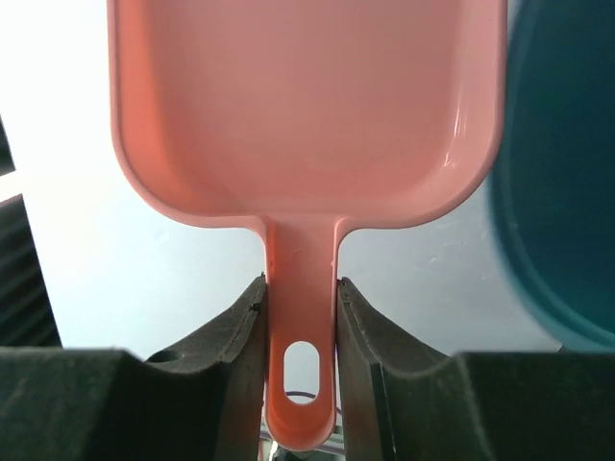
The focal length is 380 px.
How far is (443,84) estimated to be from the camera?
0.149 meters

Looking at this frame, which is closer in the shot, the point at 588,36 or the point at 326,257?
the point at 326,257

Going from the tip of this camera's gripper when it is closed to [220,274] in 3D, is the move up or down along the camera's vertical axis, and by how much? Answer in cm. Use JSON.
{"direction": "down", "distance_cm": 4.8}

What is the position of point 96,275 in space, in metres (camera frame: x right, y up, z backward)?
(-0.406, -0.078, -0.718)

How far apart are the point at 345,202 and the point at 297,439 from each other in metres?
0.090

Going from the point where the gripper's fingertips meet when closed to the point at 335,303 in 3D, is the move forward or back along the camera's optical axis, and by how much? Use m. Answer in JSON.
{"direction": "back", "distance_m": 0.022}

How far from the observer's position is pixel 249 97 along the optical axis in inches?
5.93

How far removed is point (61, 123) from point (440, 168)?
63.1 cm

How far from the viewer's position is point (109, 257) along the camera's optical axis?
689mm

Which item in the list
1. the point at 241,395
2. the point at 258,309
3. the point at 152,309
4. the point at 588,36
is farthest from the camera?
the point at 152,309

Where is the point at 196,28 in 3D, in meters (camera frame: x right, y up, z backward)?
(-0.044, 0.082, -0.148)

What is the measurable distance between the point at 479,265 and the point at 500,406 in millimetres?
607

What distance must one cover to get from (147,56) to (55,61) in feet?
1.725

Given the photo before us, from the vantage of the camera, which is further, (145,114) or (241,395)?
(145,114)

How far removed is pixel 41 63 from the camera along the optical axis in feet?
1.794

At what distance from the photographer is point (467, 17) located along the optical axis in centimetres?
14.3

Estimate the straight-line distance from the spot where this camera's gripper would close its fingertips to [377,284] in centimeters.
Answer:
50.6

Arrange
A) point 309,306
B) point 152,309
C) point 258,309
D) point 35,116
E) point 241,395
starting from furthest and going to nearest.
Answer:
point 152,309
point 35,116
point 309,306
point 258,309
point 241,395

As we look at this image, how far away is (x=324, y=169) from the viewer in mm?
152

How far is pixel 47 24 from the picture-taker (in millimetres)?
520

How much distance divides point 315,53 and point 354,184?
0.178 feet

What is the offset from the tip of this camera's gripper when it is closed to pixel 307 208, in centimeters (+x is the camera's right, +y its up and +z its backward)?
(0.1, 3.0, -0.4)

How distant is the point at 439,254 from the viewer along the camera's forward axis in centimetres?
58.7

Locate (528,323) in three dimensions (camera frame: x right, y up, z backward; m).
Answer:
(0.363, -0.146, -0.614)

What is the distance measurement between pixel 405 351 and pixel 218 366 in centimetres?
3.8

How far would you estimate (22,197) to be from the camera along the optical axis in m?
0.680

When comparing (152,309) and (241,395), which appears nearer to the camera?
(241,395)
